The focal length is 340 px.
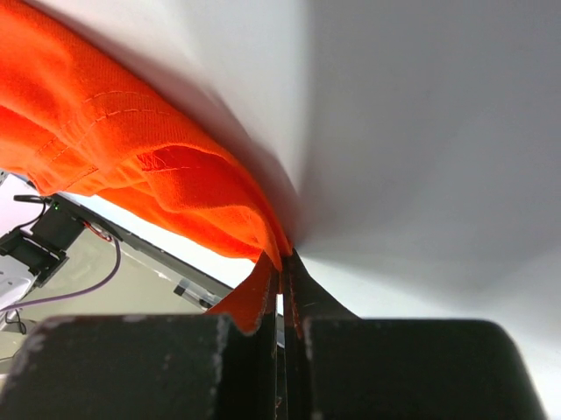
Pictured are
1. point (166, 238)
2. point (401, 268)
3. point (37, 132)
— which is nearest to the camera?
point (401, 268)

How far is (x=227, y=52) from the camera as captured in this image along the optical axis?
0.066 m

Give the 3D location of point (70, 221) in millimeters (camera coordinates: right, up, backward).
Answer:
(-342, -26, -559)

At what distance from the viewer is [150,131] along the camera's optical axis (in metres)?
0.085

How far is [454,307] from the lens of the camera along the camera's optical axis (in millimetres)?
115

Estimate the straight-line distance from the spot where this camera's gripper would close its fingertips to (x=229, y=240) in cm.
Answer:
2.3

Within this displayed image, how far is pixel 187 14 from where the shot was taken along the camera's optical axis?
63 millimetres

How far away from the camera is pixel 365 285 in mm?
143

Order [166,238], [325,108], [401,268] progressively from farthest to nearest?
1. [166,238]
2. [401,268]
3. [325,108]

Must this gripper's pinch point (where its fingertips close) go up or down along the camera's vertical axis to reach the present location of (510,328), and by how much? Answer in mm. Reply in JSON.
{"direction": "down", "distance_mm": 22}

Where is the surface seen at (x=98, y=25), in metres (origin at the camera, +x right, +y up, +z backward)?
(-0.042, 0.043, -0.080)

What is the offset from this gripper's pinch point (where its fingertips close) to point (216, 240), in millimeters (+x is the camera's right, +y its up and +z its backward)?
(-28, 1, -12)

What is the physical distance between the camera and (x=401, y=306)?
142 mm

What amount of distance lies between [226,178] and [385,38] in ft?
0.204

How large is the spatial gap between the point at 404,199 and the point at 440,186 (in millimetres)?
11

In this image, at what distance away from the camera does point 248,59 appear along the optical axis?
65 mm

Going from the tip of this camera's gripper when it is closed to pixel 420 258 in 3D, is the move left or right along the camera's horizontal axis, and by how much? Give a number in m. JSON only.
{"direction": "right", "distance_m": 0.042}

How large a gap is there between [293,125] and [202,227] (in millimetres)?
101

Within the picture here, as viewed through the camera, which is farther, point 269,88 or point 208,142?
point 208,142

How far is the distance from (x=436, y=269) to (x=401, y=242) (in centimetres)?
1.5

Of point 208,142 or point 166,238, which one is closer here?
point 208,142

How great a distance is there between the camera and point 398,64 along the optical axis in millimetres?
49

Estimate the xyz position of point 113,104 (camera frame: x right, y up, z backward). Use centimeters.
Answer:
(-4.2, 2.6, -8.6)

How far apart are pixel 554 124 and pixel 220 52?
0.186 feet

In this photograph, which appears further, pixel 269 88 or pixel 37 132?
pixel 37 132

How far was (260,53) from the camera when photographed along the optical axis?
2.44 inches

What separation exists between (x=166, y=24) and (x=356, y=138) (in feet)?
0.146
